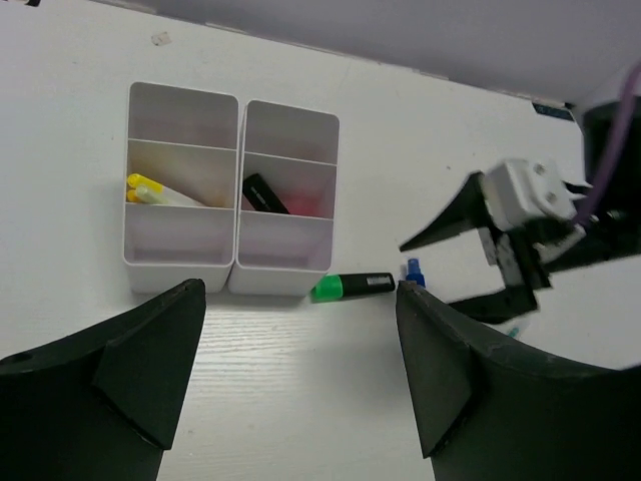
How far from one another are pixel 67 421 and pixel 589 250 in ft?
1.108

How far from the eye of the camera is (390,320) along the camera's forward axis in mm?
461

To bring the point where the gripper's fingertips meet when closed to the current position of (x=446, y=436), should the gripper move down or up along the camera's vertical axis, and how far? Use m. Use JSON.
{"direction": "down", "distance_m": 0.029}

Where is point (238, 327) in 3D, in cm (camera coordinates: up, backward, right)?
(-8.4, -40.2, -7.6)

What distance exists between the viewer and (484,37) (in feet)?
2.320

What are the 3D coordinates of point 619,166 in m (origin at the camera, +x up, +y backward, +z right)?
(0.055, -0.273, 0.215)

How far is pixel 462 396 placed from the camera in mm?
82

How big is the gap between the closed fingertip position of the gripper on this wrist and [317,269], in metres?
0.264

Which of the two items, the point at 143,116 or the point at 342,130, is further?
the point at 342,130

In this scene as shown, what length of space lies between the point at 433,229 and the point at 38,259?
37.4cm

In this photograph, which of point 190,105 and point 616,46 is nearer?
point 190,105

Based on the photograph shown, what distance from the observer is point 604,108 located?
27.8 cm

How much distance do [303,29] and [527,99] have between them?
512 millimetres

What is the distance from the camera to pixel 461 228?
1.177ft

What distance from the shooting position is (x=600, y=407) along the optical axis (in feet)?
0.152

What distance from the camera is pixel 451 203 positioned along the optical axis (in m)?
0.343

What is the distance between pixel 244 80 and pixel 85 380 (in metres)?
0.562

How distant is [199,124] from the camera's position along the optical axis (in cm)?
38.3

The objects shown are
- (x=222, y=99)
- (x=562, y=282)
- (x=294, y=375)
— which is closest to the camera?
(x=222, y=99)

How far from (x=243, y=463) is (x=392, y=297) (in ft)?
0.796

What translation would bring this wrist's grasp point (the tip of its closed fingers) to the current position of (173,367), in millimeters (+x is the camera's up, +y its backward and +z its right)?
(-20, 31, -37)

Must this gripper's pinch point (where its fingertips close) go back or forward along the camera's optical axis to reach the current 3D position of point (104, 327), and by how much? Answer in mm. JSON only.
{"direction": "back", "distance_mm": 53}

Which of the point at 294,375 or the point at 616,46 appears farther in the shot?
the point at 616,46

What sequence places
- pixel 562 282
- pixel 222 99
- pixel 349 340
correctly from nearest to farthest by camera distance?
1. pixel 222 99
2. pixel 349 340
3. pixel 562 282

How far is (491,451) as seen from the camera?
70 millimetres

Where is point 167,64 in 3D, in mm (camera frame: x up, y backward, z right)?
(247, -537, -200)

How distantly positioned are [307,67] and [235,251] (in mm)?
400
